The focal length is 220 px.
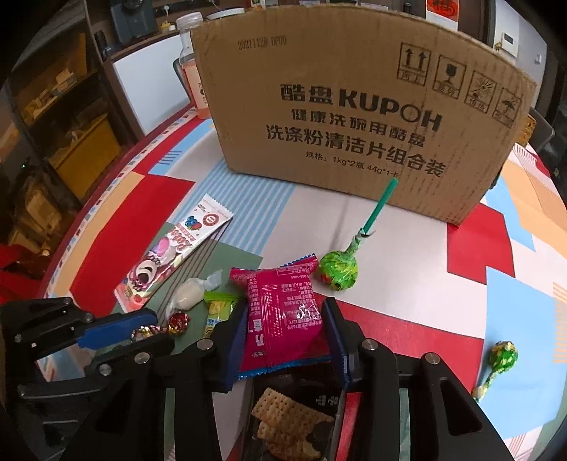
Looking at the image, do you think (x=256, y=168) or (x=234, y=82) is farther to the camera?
(x=256, y=168)

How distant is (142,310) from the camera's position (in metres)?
0.114

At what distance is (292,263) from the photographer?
135 millimetres

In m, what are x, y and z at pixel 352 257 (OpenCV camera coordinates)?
(0.042, 0.008, 0.135)

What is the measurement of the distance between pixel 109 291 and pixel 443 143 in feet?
0.974

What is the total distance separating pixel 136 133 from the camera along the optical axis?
733 millimetres

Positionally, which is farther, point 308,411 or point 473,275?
point 473,275

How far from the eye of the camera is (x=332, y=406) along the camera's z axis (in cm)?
9.1

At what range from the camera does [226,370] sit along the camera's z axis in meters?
0.067

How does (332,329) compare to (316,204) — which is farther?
(316,204)

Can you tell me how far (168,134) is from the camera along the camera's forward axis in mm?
292

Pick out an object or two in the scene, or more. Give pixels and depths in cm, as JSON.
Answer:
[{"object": "magenta plastic snack packet", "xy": [282, 316], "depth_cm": 10.6}, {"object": "dark cracker pack", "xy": [291, 422], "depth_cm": 8.8}, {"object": "brown cardboard box", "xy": [354, 106], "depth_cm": 11.1}, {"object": "green lollipop", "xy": [338, 271], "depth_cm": 12.8}]

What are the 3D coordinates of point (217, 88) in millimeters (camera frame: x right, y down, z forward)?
(-52, -115, 126)

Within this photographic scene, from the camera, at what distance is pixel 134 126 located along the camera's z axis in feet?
2.283

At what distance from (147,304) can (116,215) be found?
0.141m

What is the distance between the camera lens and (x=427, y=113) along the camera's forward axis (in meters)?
0.092

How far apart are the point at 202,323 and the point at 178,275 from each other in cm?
4.7

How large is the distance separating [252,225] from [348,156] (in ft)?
0.306
